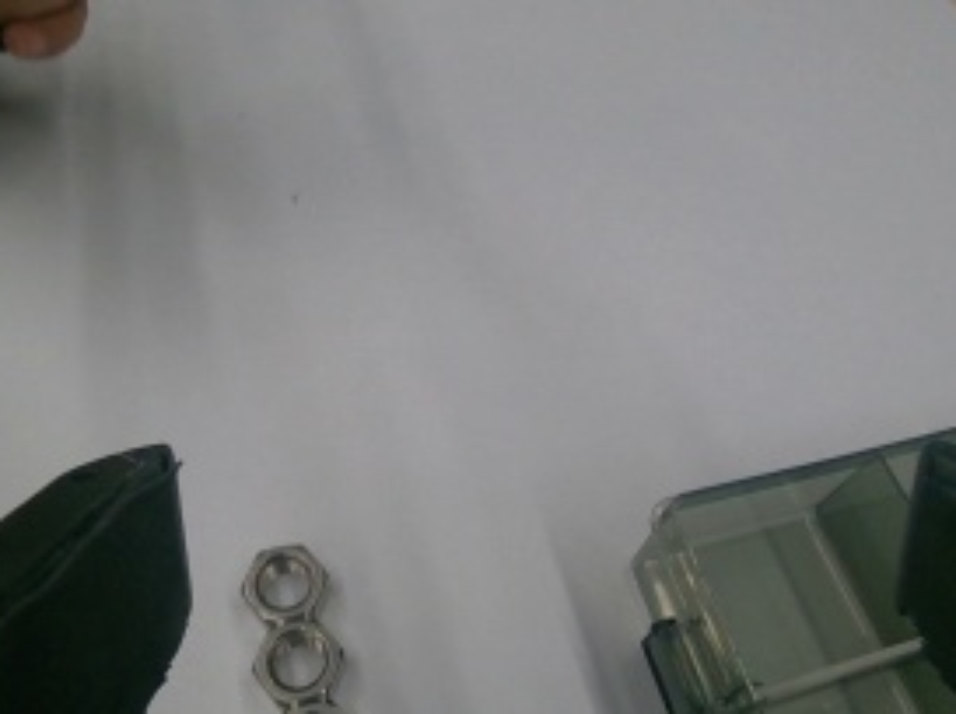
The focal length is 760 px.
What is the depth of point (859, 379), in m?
0.267
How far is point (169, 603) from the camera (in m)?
0.077
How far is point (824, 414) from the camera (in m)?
0.258
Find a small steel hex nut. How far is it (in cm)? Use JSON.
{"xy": [285, 565], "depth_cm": 21.0}
